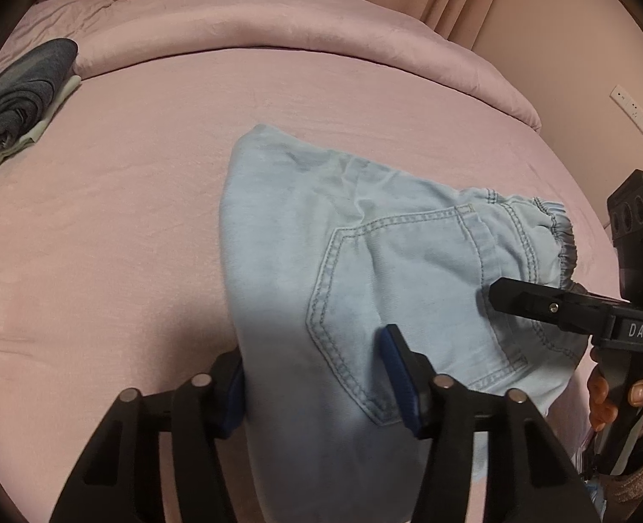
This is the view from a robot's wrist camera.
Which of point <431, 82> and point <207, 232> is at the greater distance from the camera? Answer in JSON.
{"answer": "point <431, 82>"}
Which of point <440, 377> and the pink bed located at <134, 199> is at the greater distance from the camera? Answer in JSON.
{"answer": "pink bed located at <134, 199>"}
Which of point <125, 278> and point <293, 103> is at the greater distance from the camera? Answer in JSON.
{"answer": "point <293, 103>"}
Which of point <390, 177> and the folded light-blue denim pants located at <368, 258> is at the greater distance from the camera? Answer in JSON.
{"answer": "point <390, 177>"}
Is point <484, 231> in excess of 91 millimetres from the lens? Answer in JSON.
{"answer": true}
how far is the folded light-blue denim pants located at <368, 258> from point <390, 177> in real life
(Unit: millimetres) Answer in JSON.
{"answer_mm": 60}
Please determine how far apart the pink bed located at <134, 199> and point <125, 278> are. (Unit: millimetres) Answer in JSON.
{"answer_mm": 60}
